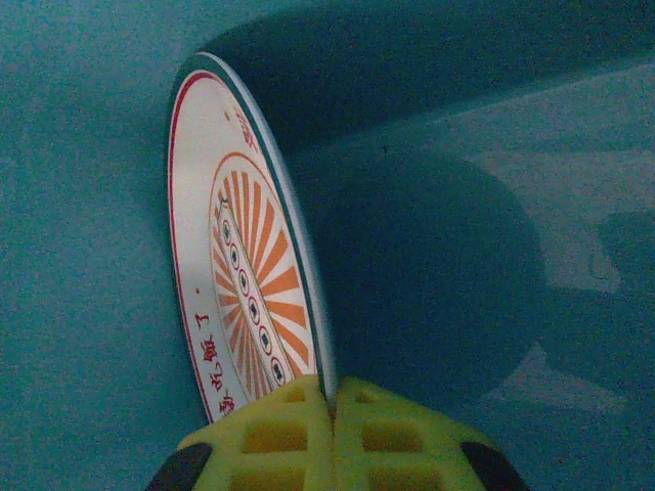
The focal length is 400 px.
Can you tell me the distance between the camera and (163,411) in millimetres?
221

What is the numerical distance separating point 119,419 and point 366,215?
16.7 cm

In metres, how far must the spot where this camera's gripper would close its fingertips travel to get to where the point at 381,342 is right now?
0.12

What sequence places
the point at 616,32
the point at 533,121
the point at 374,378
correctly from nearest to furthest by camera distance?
1. the point at 616,32
2. the point at 533,121
3. the point at 374,378

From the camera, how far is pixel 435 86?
6.90 inches

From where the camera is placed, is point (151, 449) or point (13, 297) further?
point (151, 449)

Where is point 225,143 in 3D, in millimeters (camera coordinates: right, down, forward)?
(-38, -39, 148)

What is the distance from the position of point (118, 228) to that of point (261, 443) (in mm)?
174

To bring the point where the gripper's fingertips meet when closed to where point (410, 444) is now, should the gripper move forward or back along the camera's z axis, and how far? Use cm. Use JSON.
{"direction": "back", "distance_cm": 2.2}

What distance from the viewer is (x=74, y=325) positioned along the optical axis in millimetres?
195

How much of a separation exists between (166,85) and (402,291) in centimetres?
14.6

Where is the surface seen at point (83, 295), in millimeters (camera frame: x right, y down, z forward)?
(-122, 23, 197)

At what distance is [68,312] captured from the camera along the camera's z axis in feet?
0.63

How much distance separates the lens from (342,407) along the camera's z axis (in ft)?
0.24

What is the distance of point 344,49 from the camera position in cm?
15.5

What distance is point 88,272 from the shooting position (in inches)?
7.82

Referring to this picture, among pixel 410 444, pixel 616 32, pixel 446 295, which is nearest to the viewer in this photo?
pixel 410 444

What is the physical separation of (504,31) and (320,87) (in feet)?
0.25

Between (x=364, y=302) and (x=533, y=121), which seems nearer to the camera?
(x=533, y=121)

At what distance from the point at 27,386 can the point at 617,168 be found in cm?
26.5

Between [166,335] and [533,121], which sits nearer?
[533,121]

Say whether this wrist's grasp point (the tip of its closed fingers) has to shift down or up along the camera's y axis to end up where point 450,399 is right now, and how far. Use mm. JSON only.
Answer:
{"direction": "down", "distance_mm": 38}

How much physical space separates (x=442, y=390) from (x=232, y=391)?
10.4 cm

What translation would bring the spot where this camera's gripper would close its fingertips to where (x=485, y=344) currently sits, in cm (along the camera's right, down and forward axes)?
(7.0, 0.8, 8.8)

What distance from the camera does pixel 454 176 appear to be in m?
0.19

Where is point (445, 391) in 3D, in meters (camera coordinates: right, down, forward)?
(0.057, 0.069, 0.194)

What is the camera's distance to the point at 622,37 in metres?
0.14
